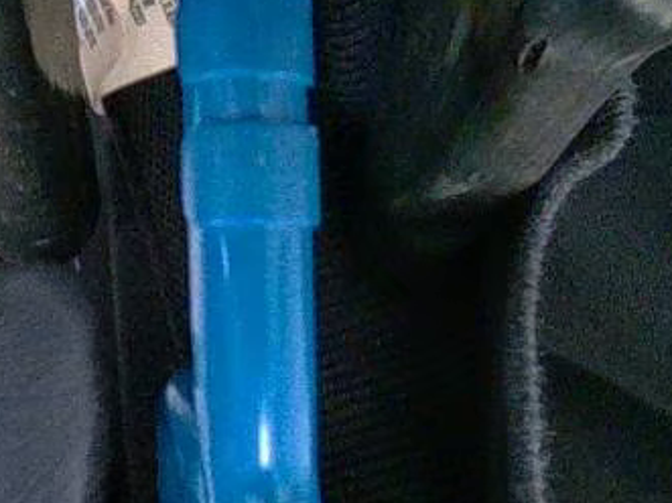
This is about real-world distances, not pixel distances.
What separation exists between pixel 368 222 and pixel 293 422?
1.01 inches

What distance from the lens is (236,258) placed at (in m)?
0.07

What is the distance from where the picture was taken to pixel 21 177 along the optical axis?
0.238 ft

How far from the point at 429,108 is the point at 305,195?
0.60 inches

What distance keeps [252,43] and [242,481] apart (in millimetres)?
36

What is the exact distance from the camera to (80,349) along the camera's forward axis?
0.10 meters

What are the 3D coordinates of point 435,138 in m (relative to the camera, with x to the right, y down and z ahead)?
(0.009, -0.010, 0.076)

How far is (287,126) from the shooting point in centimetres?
6.9

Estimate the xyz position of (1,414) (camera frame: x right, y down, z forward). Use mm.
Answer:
(-41, 20, 92)

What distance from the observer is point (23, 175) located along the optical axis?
0.237ft

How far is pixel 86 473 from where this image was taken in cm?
8.2

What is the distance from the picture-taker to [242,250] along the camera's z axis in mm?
67

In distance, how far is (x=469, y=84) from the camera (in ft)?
0.23

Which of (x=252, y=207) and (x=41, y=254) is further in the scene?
(x=41, y=254)

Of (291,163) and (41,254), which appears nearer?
(291,163)

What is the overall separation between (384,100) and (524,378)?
0.03 meters

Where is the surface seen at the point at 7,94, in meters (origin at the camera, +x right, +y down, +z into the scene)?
(-0.027, -0.013, 0.065)

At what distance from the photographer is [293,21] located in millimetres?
70

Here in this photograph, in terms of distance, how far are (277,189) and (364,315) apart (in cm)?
2.3

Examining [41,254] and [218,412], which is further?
[41,254]

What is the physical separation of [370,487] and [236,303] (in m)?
0.03
